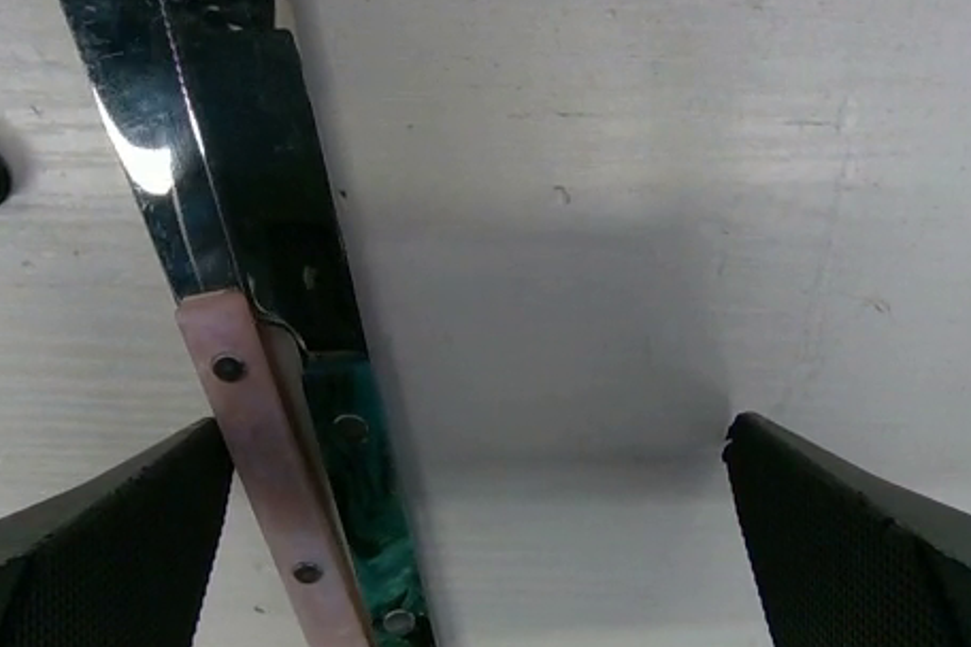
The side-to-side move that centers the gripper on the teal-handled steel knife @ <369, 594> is 0.02 m to the left.
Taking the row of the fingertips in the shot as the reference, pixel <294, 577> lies below it.
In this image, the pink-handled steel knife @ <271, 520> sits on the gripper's left.
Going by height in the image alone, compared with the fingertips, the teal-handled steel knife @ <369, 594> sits lower.
